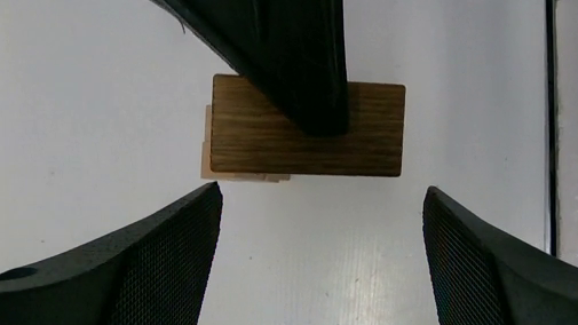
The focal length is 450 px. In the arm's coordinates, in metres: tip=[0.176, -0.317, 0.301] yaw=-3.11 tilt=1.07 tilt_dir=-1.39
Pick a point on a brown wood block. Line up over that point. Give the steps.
Brown wood block: at (367, 131)
Going straight down, the gripper lands at: (413, 208)
Gap right in the image ≈ 0.019 m (as if seen from straight overhead; perspective puts the point's pixel left of the landing spot)
Gap up in the image ≈ 0.018 m
Image right, in the arm's axes = (cos(yaw), sin(yaw)) = (cos(-3.11), sin(-3.11)) = (-1.000, -0.032)
Image up, in the arm's axes = (-sin(yaw), cos(yaw)) = (0.032, -1.000)
Move = gap right × image right + gap up × image up = 0.019 × (-1.000, -0.032) + 0.018 × (0.032, -1.000) = (-0.018, -0.019) m
Goal = tip + move = (0.176, -0.317) + (-0.018, -0.019) = (0.158, -0.336) m
Distance to move = √((-0.018)² + (-0.019)²) = 0.026 m
Already lined up (within 0.02 m)? 0.026 ≥ 0.02, so no
